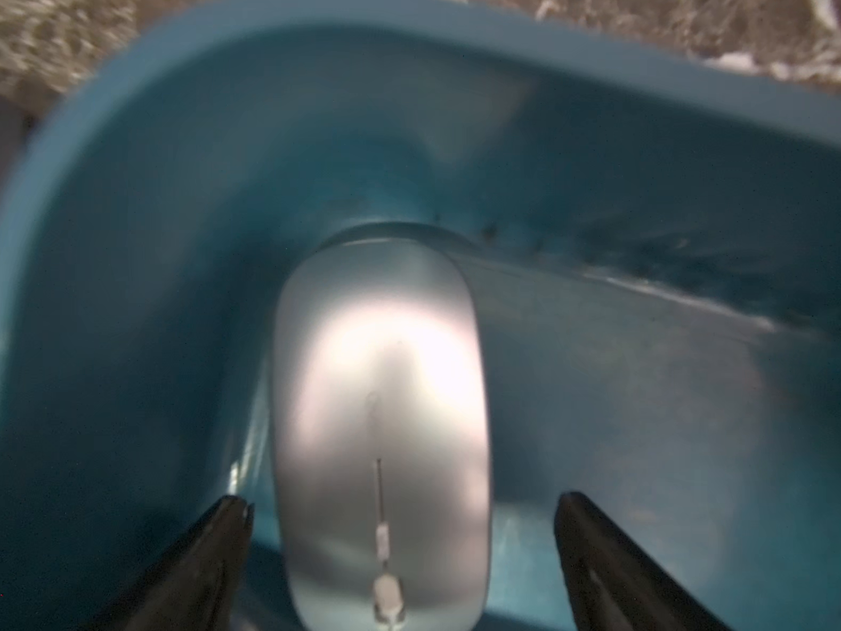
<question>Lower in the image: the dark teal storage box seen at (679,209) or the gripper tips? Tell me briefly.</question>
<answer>The gripper tips are lower in the image.</answer>
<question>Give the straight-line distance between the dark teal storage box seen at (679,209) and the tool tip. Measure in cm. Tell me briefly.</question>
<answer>9.2cm from the fingertips.</answer>
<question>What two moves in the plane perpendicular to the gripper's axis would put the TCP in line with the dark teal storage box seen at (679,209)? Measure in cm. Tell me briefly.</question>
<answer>It's 5.6cm right and 7.3cm up in the gripper's frame.</answer>
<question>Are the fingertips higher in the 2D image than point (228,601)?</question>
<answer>Yes.</answer>
